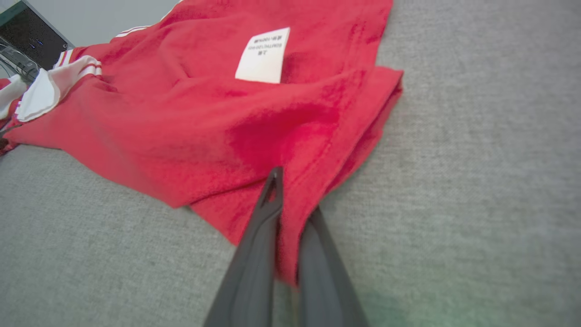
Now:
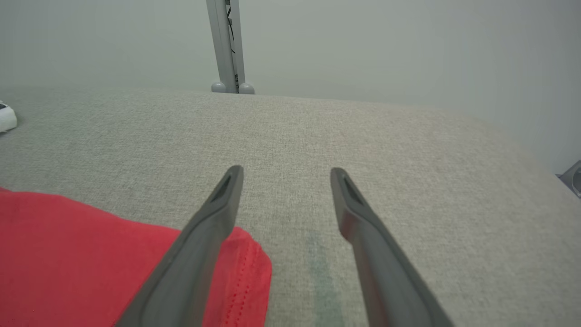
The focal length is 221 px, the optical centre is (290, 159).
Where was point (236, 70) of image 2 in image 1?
out of view
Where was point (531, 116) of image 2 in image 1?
out of view
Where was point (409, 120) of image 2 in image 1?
out of view
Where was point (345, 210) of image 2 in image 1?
on the gripper
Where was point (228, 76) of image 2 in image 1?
out of view
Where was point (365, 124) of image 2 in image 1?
out of view
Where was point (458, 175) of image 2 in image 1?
out of view
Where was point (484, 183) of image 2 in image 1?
out of view
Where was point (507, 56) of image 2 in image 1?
out of view
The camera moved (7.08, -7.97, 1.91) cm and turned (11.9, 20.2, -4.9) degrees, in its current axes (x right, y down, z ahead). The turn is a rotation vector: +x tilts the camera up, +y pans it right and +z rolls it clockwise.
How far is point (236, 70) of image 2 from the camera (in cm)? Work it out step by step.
Same point in image 1: out of view, so can't triangulate
Estimated depth ~ 54.9 cm
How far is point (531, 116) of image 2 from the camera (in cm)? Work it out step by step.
Same point in image 1: out of view, so can't triangulate
Estimated depth ~ 54.6 cm
